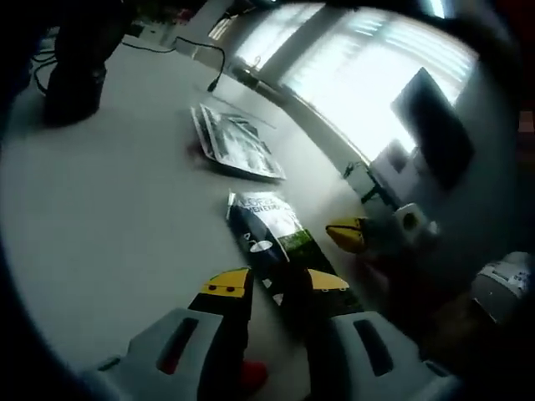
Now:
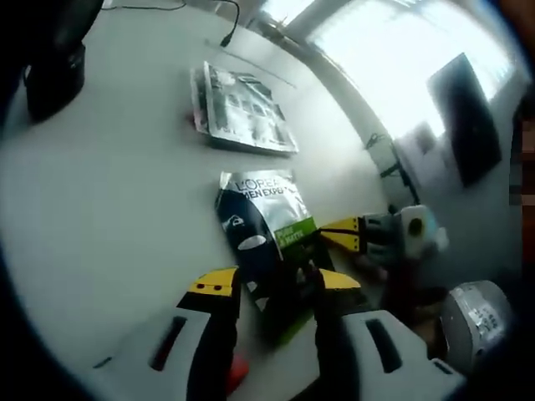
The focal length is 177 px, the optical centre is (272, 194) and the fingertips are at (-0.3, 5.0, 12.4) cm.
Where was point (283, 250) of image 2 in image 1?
[288, 254]
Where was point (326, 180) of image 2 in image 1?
[313, 203]
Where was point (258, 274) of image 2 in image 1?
[271, 272]
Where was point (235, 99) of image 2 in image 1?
[230, 135]
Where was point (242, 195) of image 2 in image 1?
[247, 210]
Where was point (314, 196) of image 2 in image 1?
[305, 215]
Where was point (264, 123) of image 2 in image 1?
[256, 155]
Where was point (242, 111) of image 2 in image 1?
[237, 145]
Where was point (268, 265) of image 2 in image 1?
[278, 265]
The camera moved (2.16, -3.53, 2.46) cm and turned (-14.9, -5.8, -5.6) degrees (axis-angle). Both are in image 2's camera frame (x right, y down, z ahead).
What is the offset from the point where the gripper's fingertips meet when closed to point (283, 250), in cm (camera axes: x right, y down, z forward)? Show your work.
In image 1: (288, 254)
Lens distortion: small
Without the rotation = (288, 254) rotated by (14.9, 5.8, 5.6) degrees = (301, 208)
Shift in y = 208 - 250 = -42 px
Pixels from centre = 208 - 194 = 14 px
Depth = (focal length × move down - pixels from centre × move ahead) / shift = (177 × (-3.53) - 14 × 2.46) / (-42) = (-624.81 - 34.44) / (-42) = -659.25 / (-42) = 15.7 cm
Right of the camera ≈ 1.0 cm
Down from the camera ≈ 5.2 cm
Offset = (right, down, depth) - fingertips = (1.0, 5.2, 15.7) - (-0.3, 5.0, 12.4) = (1.3, 0.2, 3.3) cm
Between the fingers? no
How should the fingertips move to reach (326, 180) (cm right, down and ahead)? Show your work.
In image 1: (313, 203)
Lens distortion: small
Without the rotation = (313, 203) rotated by (14.9, 5.8, 5.6) degrees = (335, 161)
Shift in y = 161 - 180 = -19 px
Pixels from centre = 161 - 194 = -33 px
Depth = (focal length × move down - pixels from centre × move ahead) / shift = (177 × (-3.53) - (-33) × 2.46) / (-19) = (-624.81 - (-81.18)) / (-19) = -543.63 / (-19) = 28.6 cm
Right of the camera ≈ 8.9 cm
Down from the camera ≈ -2.3 cm
Offset = (right, down, depth) - fingertips = (8.9, -2.3, 28.6) - (-0.3, 5.0, 12.4) = (9.2, -7.3, 16.2) cm
Between the fingers? no
